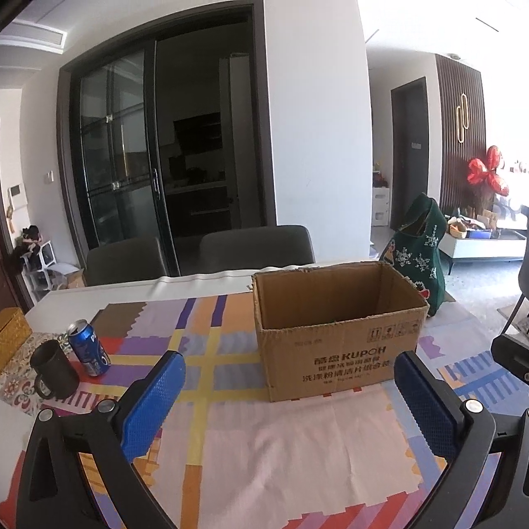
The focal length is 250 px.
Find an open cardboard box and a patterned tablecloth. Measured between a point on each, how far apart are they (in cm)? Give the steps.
Open cardboard box: pixel (334, 355), depth ~ 31.6 cm
Patterned tablecloth: pixel (251, 454), depth ~ 27.7 cm
Offset across the image ~ 17.2 cm
Depth offset = 31.6 - 27.7 = 3.9 cm
Straight-line distance = sqrt(offset across the image**2 + depth offset**2) = sqrt(17.2**2 + 3.9**2) = 17.6 cm
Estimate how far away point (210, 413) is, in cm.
33.7
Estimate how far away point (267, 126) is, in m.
1.211
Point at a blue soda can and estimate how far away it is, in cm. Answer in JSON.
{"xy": [88, 349], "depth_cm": 35.3}
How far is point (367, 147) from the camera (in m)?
1.311
